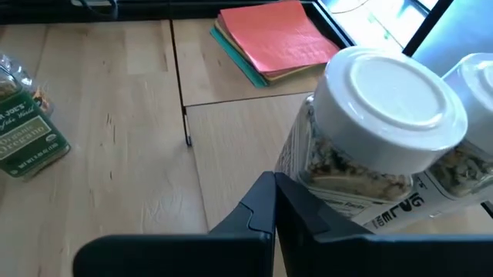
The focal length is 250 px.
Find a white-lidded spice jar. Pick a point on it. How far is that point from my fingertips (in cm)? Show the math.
Where the fingertips would meet: pixel (275, 182), depth ≈ 10.9 cm
White-lidded spice jar: pixel (380, 122), depth ≈ 6.9 cm
Forward = object depth − fingertip depth = 6.9 − 10.9 = -4.0 cm
Right of the fingertips ≈ 2.6 cm
Down from the fingertips ≈ -2.3 cm
Distance = √(forward² + right² + down²) = √((-4.0)² + 2.6² + (-2.3)²) = 5.3 cm
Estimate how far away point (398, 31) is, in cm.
201.4
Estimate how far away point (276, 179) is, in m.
0.10
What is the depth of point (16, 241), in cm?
17.0
